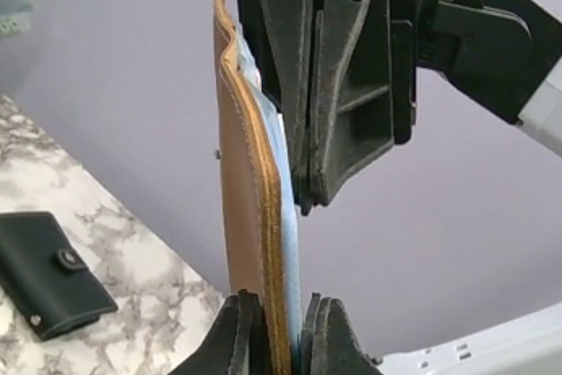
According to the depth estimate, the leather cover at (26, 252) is 48.2cm from the camera.
